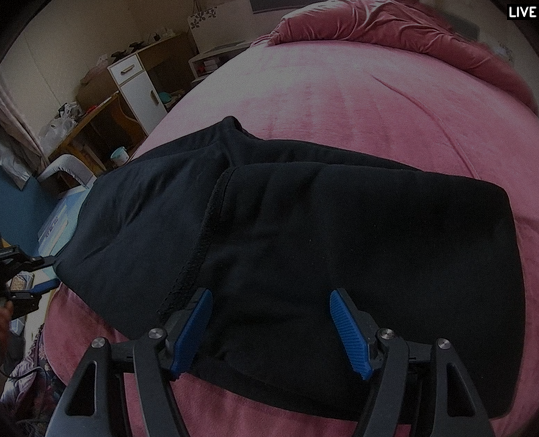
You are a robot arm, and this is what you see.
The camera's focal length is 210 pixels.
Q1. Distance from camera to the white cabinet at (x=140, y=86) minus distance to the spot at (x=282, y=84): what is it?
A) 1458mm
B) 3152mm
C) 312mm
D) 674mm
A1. D)

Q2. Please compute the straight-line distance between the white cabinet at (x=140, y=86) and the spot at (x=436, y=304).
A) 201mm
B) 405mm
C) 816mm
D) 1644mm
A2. D)

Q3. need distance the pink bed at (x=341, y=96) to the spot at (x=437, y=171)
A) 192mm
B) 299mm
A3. A)

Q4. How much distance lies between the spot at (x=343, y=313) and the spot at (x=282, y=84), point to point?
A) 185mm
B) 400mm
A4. B)

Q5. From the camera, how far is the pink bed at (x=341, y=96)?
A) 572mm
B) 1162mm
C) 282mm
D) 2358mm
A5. C)

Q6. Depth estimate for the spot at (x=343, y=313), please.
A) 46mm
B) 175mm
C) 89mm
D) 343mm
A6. C)

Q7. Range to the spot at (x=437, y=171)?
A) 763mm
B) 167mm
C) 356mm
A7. B)

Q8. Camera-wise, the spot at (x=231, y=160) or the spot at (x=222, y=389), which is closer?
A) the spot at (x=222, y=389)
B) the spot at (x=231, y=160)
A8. A)

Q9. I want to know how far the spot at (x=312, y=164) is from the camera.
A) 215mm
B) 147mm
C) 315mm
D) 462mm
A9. B)

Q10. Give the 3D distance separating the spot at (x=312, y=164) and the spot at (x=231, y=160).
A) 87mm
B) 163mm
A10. A)

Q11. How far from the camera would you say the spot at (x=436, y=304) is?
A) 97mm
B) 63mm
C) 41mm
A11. A)

